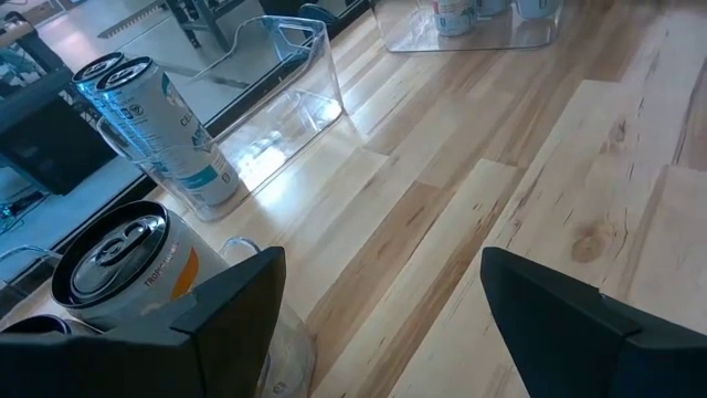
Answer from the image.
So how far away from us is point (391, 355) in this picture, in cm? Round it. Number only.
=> 25
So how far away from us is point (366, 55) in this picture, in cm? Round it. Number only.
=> 55
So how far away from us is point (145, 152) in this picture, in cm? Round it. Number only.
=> 35
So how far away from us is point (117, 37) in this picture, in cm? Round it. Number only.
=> 379
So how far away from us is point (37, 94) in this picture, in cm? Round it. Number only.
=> 222
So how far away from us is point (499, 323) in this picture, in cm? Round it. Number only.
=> 10
